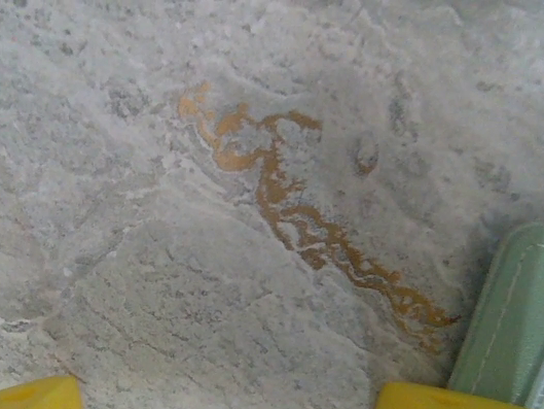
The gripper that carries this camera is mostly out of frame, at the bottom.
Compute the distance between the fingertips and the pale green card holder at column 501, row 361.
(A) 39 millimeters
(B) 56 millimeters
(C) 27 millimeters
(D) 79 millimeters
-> B
